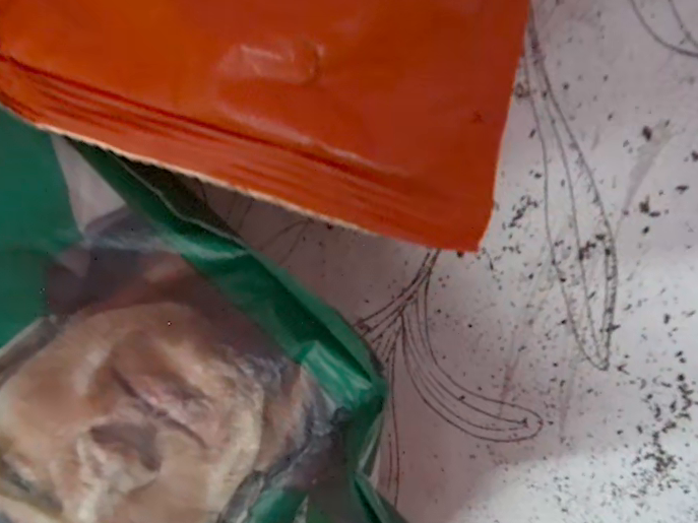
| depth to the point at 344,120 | 4.9in. |
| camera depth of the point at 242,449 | 5.6in. |
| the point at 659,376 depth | 6.2in. |
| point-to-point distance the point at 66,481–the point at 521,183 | 4.5in. |
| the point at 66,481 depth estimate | 5.5in. |
